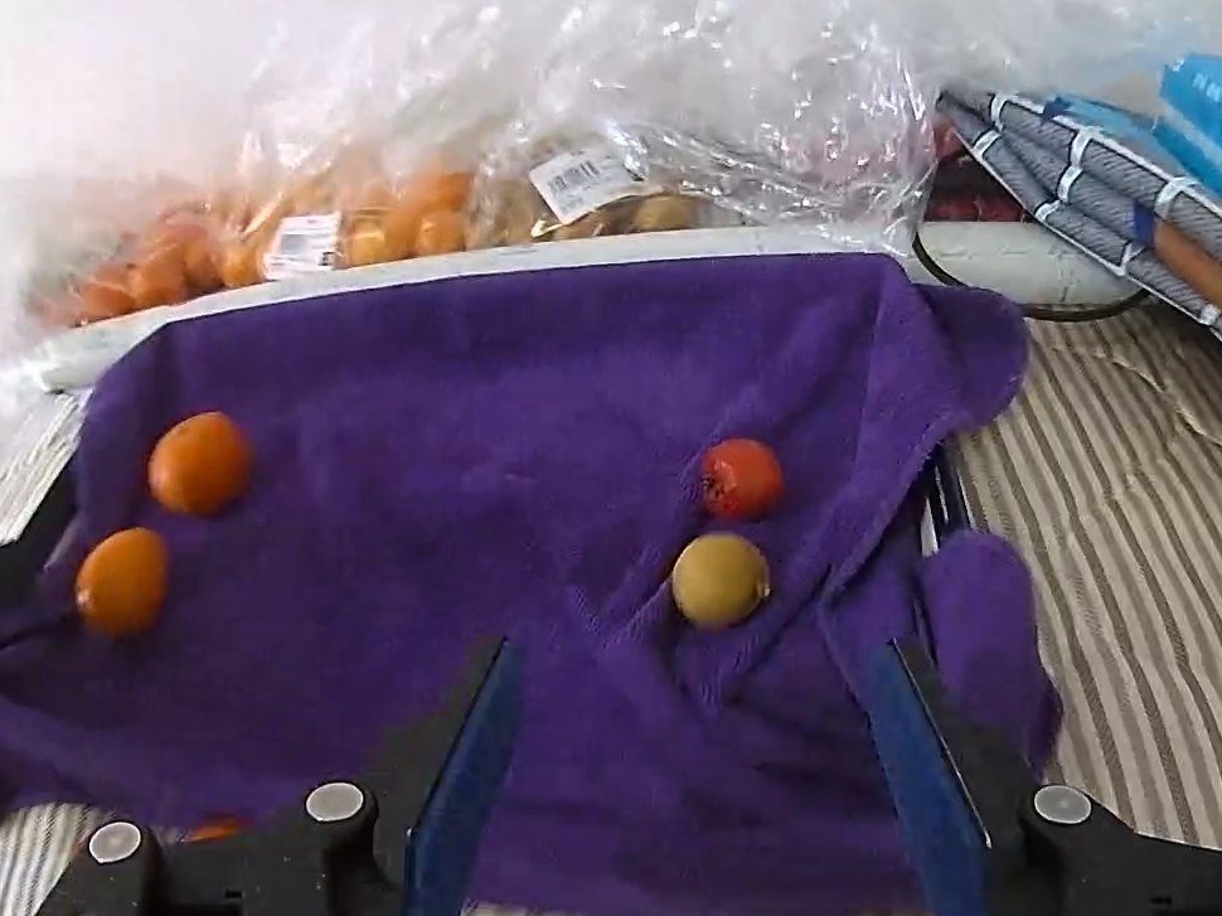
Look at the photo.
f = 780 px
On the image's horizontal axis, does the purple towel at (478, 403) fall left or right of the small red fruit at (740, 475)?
left
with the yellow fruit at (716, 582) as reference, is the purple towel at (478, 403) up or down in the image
up
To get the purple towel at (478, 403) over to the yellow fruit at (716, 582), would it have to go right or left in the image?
right
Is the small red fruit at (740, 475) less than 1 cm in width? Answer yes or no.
no
